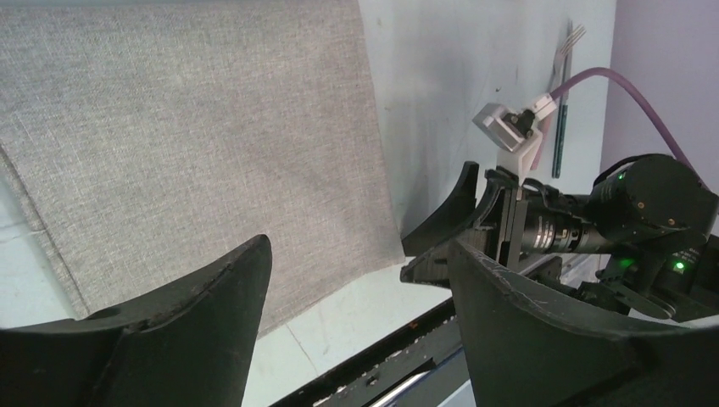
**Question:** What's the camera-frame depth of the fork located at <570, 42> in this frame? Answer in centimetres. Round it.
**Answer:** The camera is 54 centimetres from the fork located at <570, 42>.

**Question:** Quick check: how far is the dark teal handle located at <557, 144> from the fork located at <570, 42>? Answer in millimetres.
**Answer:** About 152 millimetres apart.

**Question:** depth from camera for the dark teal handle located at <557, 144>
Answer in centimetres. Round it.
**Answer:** 57 centimetres, roughly.

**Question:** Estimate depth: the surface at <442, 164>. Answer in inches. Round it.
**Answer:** Close to 16 inches.

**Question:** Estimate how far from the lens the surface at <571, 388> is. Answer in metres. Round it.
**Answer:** Estimated at 0.06 metres.

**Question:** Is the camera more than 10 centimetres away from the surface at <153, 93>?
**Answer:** Yes.

